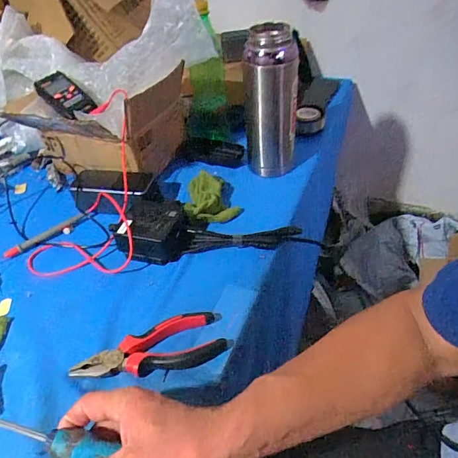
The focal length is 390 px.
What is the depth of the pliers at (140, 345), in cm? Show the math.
Opposite edges: (70, 368), (219, 319)
Actual size parallel to the image plane ≈ 16.8 cm
Size in pixels = √((219 − 70)² + (368 − 319)²) = 157 px
Depth = focal length × actual size ÷ size in pixels = 390 × 16.8 ÷ 157 = 41.7 cm
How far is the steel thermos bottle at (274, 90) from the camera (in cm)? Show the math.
Opposite edges: (270, 22), (270, 176)
Actual size parallel to the image plane ≈ 23.7 cm
Size in pixels = 176 − 22 = 154 px
Depth = focal length × actual size ÷ size in pixels = 390 × 23.7 ÷ 154 = 60.0 cm
